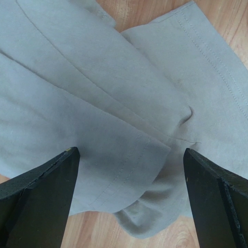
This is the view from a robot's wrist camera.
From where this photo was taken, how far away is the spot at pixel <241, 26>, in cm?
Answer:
roughly 19.4 cm
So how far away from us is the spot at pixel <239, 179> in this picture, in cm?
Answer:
roughly 8.9 cm
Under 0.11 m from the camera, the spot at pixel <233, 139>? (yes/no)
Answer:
no
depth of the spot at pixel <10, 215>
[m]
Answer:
roughly 0.067 m
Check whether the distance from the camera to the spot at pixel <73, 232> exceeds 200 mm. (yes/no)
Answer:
yes
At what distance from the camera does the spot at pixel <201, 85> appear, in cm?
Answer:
roughly 20.5 cm
